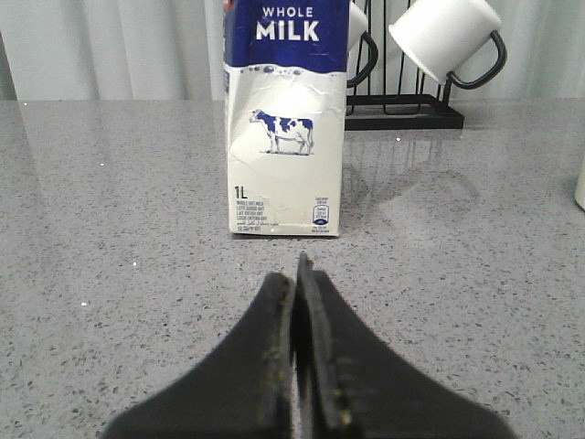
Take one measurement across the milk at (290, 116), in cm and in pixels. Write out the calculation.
Physical size ≈ 7.1 cm
Endpoints: (224, 115), (343, 118)
Size in the image = sqrt((343 - 224)^2 + (118 - 115)^2) = 119 px
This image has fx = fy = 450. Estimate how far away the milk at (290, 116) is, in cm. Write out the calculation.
Depth = focal length * physical size / size in the image = 450 * 7.1 / 119 = 26.8 cm
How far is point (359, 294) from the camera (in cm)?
24.7
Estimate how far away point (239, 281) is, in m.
0.259
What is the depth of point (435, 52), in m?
0.479
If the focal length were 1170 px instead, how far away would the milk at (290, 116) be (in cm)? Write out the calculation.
Depth = focal length * physical size / size in the image = 1170 * 7.1 / 119 = 69.8 cm
